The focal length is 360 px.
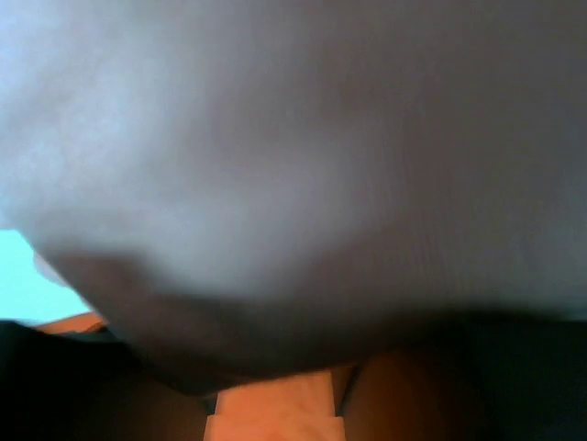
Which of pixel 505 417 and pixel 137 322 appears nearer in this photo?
pixel 505 417

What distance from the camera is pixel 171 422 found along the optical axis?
6.7cm

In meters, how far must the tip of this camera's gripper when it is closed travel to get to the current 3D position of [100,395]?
0.107

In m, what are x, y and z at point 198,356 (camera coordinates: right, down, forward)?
(-0.017, 0.023, 0.063)

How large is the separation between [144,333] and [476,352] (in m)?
0.050

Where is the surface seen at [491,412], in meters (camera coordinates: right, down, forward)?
(0.018, 0.016, 0.032)

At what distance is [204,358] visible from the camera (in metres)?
0.063

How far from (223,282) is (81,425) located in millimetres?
27

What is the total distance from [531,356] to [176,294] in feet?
0.164

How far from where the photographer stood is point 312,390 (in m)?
0.192

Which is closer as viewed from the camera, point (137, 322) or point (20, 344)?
point (20, 344)

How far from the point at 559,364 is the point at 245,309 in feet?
0.142

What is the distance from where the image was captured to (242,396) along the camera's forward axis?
0.204m

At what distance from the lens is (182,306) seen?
0.198ft

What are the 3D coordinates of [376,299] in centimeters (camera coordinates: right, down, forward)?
(1.3, 1.2, 5.8)

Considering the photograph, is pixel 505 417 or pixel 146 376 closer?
pixel 505 417

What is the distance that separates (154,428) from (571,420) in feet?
0.195

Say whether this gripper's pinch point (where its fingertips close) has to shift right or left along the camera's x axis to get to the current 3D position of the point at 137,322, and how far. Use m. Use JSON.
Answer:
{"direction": "left", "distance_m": 0.020}

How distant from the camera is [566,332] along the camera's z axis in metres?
0.035

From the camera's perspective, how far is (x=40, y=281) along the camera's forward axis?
18.6 cm

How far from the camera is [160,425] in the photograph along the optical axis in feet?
0.208

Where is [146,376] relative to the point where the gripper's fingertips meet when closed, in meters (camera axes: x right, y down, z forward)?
(-0.016, 0.006, -0.095)

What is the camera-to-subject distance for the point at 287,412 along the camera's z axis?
0.203 m
